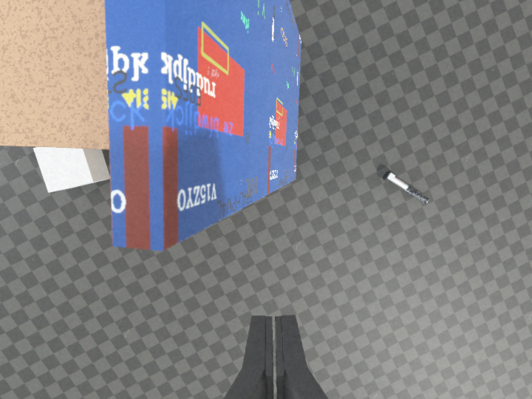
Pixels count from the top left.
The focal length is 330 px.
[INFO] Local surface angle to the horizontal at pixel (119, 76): 16°
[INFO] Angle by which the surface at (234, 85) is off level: 74°
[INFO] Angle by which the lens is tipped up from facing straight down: 9°
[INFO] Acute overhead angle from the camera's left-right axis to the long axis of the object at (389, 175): 31°
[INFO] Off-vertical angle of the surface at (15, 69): 90°
